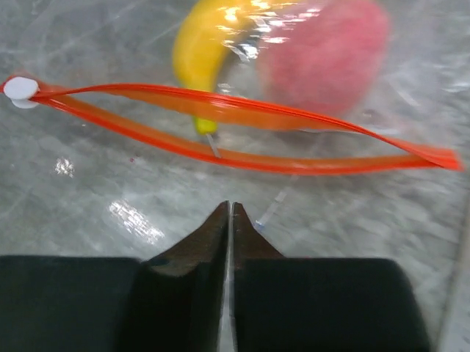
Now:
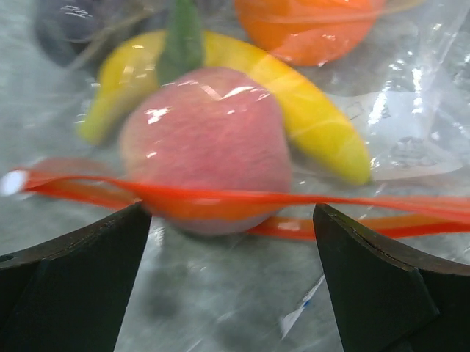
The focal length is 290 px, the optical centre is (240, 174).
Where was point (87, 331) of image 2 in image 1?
on the gripper
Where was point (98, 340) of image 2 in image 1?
on the gripper
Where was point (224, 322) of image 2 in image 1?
hidden
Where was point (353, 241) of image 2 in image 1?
on the gripper
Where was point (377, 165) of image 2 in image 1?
hidden
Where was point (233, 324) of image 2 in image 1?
hidden
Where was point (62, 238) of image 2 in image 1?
on the gripper
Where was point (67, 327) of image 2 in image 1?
on the gripper
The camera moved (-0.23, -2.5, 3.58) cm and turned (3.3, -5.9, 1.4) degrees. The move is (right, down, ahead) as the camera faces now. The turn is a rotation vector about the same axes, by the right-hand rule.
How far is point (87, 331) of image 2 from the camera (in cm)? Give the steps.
In image 1: it moves with the camera, so can't triangulate
Depth ≈ 9.2 cm
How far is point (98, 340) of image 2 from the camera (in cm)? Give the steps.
In image 1: it moves with the camera, so can't triangulate
Depth ≈ 9.8 cm
